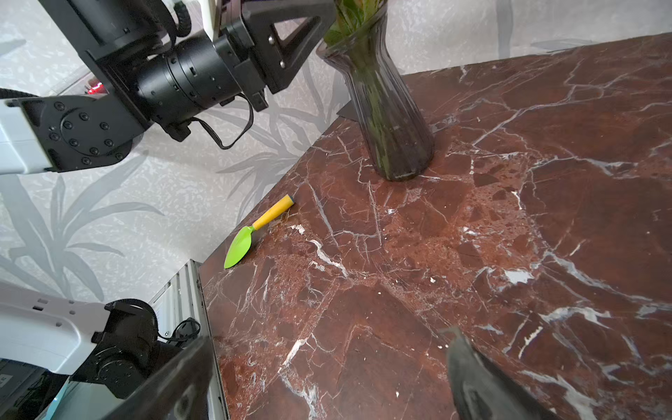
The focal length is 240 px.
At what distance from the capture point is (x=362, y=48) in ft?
0.88

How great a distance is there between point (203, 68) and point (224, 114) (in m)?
0.42

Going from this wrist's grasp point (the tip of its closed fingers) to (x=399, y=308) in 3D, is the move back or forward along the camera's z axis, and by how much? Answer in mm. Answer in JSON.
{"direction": "forward", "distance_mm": 178}

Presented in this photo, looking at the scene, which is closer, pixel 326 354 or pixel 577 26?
pixel 326 354

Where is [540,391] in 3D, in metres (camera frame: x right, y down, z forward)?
(0.162, 0.128, 0.180)

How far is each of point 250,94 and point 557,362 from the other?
1.078 feet

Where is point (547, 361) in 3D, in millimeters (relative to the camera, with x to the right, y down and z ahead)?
(174, 111, 187)

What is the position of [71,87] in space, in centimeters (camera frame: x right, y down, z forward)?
(-47.7, -21.5, 43.6)

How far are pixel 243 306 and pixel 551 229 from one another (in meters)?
0.44

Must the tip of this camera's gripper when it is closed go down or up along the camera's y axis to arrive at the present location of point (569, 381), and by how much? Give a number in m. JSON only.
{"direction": "down", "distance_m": 0.067}

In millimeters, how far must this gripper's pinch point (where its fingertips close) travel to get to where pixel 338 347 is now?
216

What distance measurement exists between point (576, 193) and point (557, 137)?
0.09 m

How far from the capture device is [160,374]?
74 millimetres

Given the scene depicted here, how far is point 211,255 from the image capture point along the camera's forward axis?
60.1cm

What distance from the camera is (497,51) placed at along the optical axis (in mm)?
459

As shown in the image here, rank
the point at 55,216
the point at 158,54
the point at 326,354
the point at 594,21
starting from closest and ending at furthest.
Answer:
the point at 158,54
the point at 326,354
the point at 594,21
the point at 55,216

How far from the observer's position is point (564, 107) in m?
0.31

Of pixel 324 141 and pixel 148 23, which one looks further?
pixel 324 141

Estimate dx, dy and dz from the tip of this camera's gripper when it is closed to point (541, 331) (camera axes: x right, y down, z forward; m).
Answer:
(0.179, 0.044, 0.103)

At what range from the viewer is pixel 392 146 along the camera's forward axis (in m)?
0.35

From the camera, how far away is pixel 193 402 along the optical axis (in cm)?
8.3

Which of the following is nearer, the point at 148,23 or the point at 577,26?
the point at 148,23

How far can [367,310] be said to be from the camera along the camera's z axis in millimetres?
292

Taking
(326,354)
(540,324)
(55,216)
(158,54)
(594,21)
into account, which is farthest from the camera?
(55,216)

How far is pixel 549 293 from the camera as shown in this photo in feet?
0.69

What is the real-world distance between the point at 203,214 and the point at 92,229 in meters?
0.22

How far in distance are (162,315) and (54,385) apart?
0.947ft
